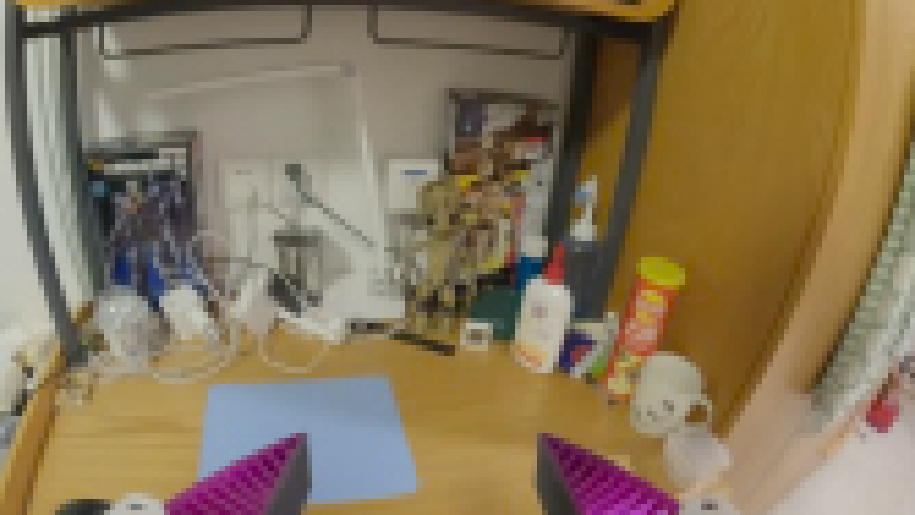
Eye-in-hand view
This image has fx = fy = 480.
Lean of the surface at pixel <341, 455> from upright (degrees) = 90
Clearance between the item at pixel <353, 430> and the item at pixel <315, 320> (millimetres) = 75
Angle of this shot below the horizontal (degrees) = 28
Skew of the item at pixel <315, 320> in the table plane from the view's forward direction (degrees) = 71
